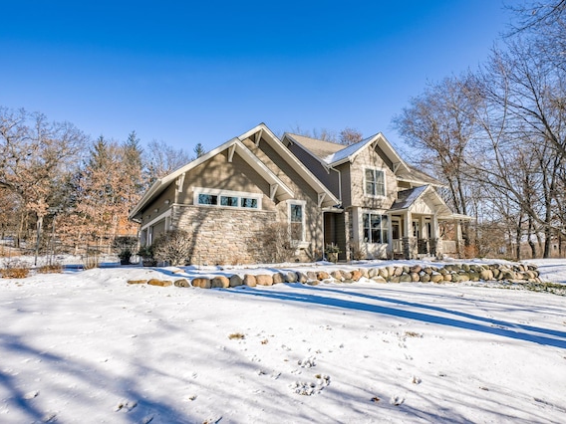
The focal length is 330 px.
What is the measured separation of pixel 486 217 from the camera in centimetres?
2542

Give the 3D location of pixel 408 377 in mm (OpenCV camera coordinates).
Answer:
(1200, 1590, 3117)

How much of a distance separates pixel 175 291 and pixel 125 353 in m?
3.28

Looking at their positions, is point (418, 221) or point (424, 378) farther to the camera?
point (418, 221)

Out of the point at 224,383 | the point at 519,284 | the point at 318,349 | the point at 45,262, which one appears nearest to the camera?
the point at 224,383

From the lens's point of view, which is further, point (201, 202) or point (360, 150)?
point (360, 150)

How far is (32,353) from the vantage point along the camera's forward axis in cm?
330

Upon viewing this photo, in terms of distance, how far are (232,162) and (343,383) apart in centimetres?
1080

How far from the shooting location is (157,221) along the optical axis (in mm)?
14223

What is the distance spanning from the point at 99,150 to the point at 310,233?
25.6 metres

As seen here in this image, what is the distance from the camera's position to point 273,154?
1527 cm

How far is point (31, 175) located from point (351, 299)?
1105 inches

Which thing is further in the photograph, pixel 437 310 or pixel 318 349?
pixel 437 310

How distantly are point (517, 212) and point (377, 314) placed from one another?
9.18 meters

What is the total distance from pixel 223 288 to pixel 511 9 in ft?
25.4

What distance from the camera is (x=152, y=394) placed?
263 cm

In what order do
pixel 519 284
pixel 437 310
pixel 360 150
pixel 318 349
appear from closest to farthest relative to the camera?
pixel 318 349, pixel 437 310, pixel 519 284, pixel 360 150

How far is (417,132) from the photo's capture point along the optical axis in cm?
2254

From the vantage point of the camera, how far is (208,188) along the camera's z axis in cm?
1226

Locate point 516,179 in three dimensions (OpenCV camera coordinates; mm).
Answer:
(7159, -994, 9823)

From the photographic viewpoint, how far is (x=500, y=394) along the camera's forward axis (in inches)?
113

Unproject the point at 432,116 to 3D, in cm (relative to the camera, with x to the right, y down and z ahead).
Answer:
(978, -620, 2111)

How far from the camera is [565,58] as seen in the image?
7.41 meters
